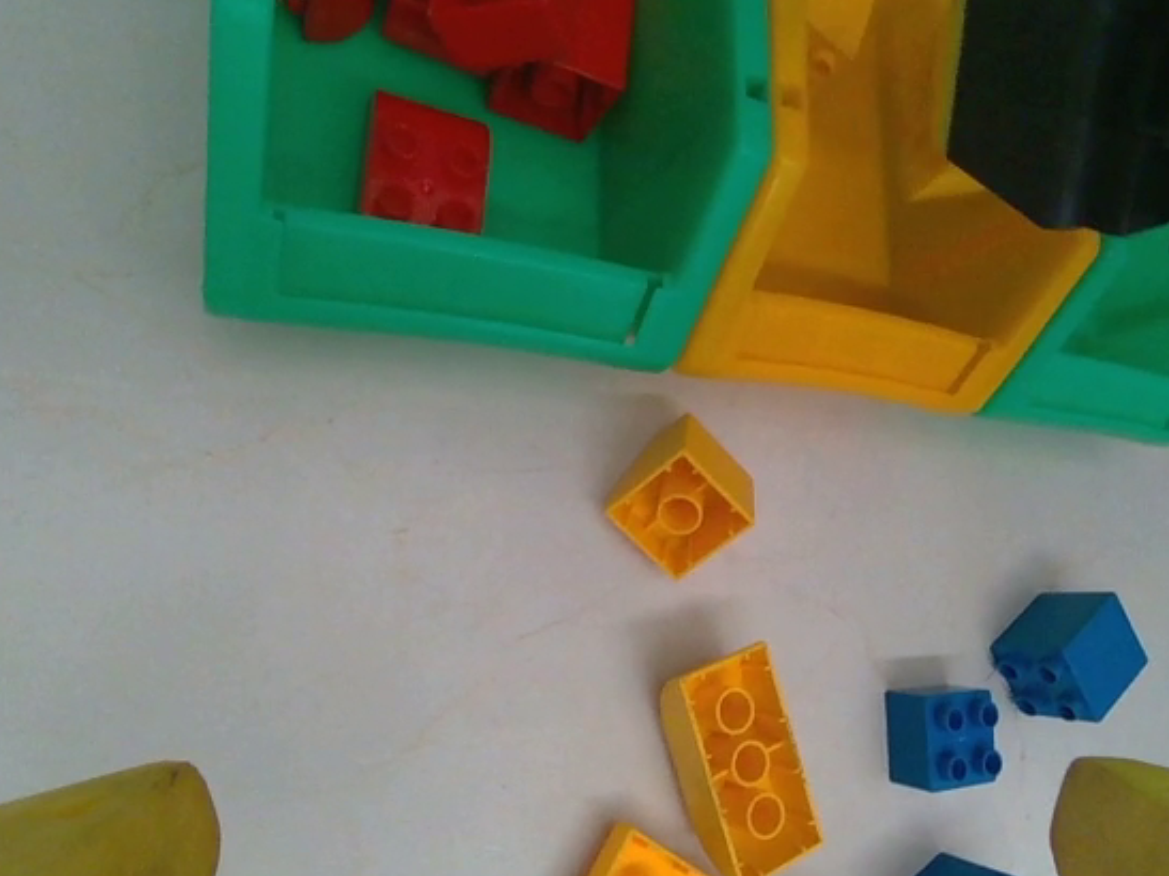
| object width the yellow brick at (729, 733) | 0.036m |
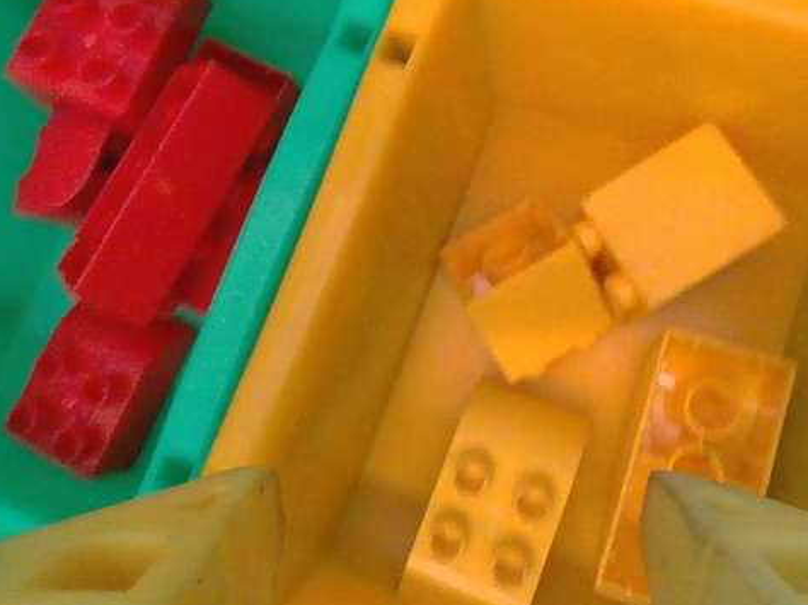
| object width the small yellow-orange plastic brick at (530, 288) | 0.031m |
